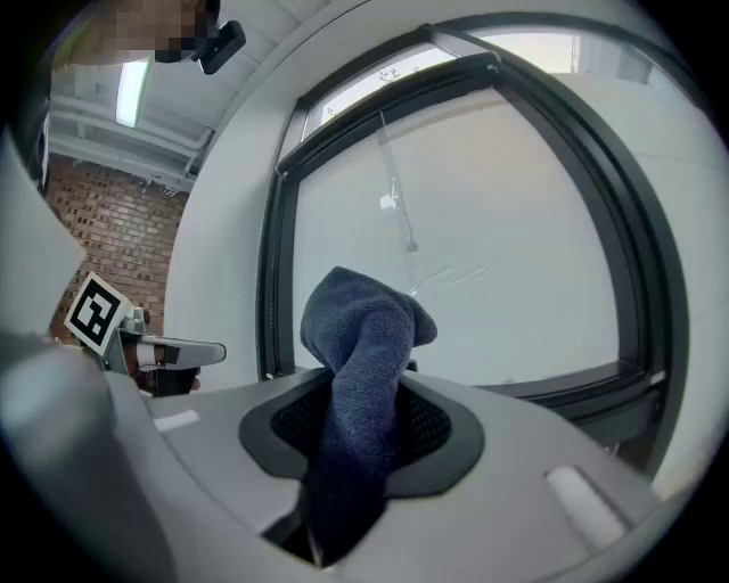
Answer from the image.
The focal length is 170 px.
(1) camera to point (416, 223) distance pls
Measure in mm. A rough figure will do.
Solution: 357
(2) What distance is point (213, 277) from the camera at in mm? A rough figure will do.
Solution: 413
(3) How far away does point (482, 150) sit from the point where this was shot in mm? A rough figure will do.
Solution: 275
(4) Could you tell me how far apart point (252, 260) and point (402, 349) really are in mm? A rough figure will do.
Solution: 599
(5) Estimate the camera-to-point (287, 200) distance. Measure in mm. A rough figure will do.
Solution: 589
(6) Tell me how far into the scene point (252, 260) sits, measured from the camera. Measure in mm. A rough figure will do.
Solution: 517
